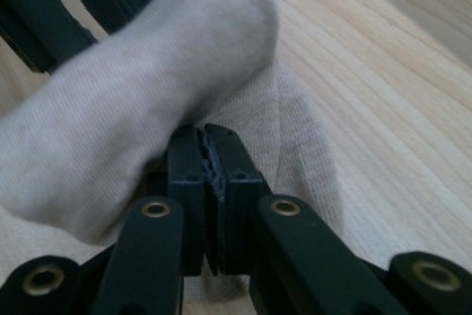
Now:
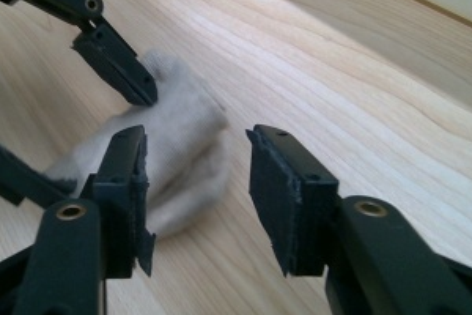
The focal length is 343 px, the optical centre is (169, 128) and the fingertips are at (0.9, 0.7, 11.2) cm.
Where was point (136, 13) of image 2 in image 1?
out of view
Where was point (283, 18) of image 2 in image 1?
out of view
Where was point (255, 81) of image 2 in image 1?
[295, 57]
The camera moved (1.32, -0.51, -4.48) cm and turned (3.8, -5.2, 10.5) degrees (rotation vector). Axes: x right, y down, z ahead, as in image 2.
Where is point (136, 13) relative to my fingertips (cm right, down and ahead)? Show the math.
Match in image 1: out of view, so can't triangulate
Depth by eye ≈ 22.0 cm
Right of the camera = (x − centre x) × depth ÷ focal length = (136 − 169) × 22.0 ÷ 343 = -2.1 cm
Down from the camera = (y − centre y) × depth ÷ focal length = (13 − 128) × 22.0 ÷ 343 = -7.4 cm
Offset = (right, down, depth) − fingertips = (-2.1, -7.4, 22.0) − (0.9, 0.7, 11.2) = (-3.0, -8.1, 10.8) cm
Between the fingers? no
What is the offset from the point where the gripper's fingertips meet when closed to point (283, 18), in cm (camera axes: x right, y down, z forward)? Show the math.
Match in image 1: out of view, so can't triangulate
Depth by eye ≈ 19.6 cm
Right of the camera = (x − centre x) × depth ÷ focal length = (283 − 169) × 19.6 ÷ 343 = 6.5 cm
Down from the camera = (y − centre y) × depth ÷ focal length = (18 − 128) × 19.6 ÷ 343 = -6.3 cm
Offset = (right, down, depth) − fingertips = (6.5, -6.3, 19.6) − (0.9, 0.7, 11.2) = (5.6, -7.0, 8.4) cm
Between the fingers? no
